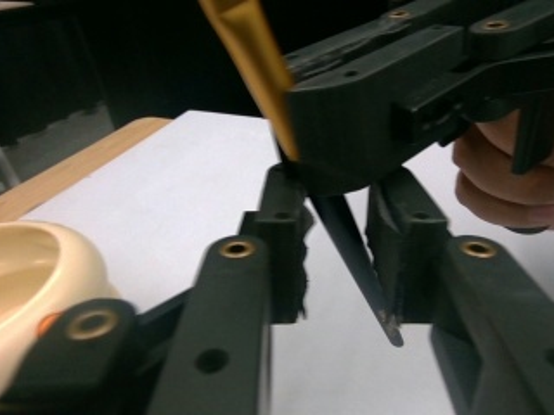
real distance the point at 513,37 to the point at 528,201: 3 in
the point at 359,177 z distance from camera: 3 in
the point at 250,246 camera distance: 3 in
farther one between the point at 83,61 and the point at 528,201: The point at 83,61
camera range to the point at 442,73: 3 in
